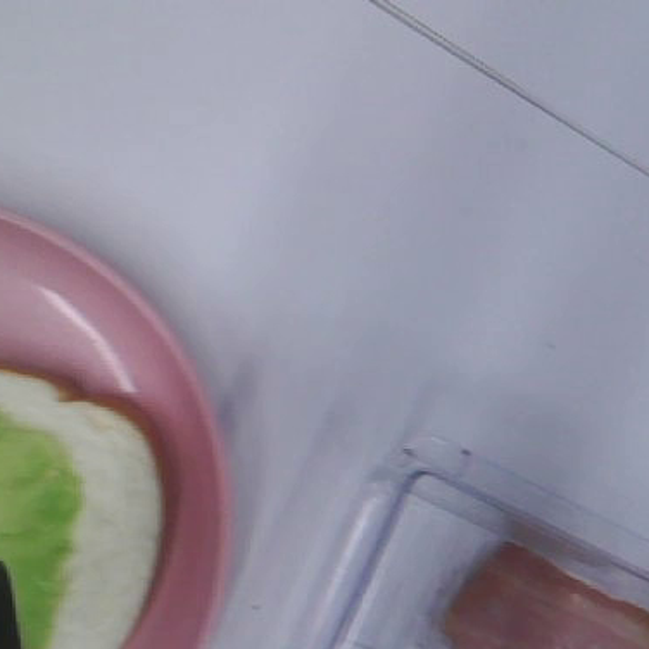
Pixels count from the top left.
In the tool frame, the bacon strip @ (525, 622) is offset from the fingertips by 3 in right, 5 in down and 7 in forward.
